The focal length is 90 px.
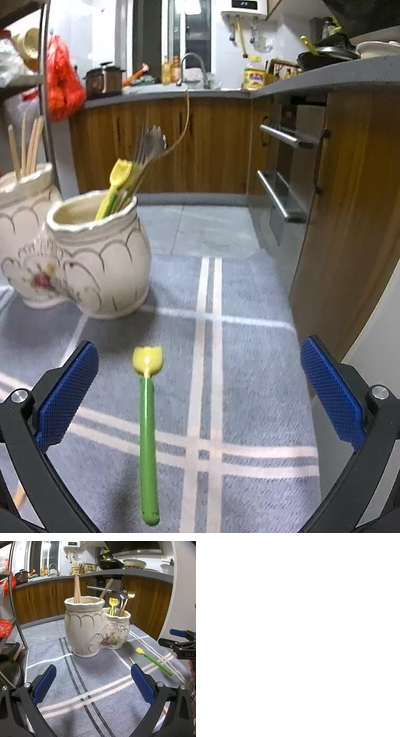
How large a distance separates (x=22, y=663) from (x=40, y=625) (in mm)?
978

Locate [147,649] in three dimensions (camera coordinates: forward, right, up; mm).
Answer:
(268, 158, -34)

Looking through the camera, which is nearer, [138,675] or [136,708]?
[138,675]

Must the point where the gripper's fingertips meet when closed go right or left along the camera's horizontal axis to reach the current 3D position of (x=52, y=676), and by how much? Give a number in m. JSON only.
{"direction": "left", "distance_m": 0.046}

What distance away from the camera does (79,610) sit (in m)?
0.159

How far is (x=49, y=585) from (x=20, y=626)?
0.881 meters

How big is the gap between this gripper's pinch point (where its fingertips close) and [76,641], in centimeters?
7.8

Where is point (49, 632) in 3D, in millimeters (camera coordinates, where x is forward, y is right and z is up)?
(1238, -703, 99)

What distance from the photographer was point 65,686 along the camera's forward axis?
159mm

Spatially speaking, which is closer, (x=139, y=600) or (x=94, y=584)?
(x=139, y=600)

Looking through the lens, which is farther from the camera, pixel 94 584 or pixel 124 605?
pixel 94 584

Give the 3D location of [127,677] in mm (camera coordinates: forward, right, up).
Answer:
(188, 66, -84)

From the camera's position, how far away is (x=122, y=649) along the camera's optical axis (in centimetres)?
26.3

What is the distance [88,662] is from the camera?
0.219m

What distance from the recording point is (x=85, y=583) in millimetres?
1123

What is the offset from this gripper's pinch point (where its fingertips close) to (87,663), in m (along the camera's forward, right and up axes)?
(0.085, -0.018, -0.022)

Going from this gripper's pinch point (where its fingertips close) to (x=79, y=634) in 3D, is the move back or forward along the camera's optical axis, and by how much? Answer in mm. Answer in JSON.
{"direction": "forward", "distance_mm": 48}

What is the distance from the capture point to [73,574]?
1224 millimetres

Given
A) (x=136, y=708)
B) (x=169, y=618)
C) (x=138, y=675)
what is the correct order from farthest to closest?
(x=169, y=618), (x=136, y=708), (x=138, y=675)

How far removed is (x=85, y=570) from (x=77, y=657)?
76.50 inches

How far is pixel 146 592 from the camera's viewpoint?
449mm

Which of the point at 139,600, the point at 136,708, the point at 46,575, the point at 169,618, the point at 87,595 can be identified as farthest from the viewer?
the point at 46,575

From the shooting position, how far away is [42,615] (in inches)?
53.36

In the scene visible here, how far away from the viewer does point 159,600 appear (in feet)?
1.284

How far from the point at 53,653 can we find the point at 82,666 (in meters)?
0.087

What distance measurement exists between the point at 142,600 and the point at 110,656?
0.452 meters

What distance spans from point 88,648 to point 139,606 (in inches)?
19.36
